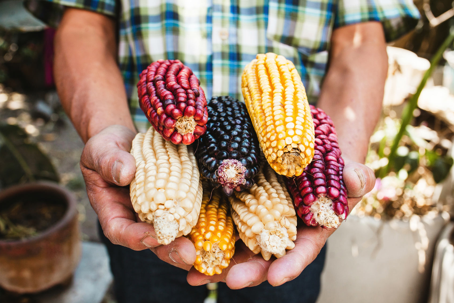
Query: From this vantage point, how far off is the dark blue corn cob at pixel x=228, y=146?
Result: 285 mm.
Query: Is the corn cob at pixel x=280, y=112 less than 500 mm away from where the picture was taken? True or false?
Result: True.
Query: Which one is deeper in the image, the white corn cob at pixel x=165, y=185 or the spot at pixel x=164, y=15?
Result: The spot at pixel x=164, y=15.
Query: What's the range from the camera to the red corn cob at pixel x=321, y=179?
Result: 285 mm.
